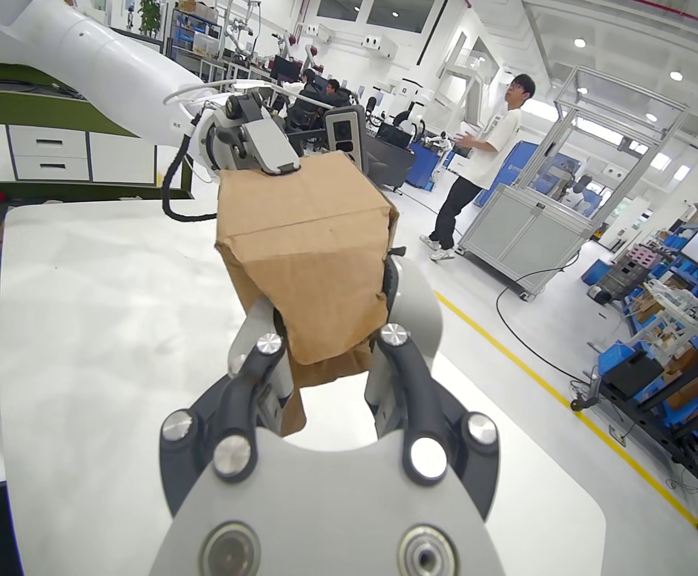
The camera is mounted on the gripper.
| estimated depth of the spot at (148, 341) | 0.4 m. |
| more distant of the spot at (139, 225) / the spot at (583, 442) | The spot at (583, 442). |
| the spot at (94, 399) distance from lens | 0.3 m. |
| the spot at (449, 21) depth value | 4.7 m. |
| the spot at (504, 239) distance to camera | 2.8 m. |
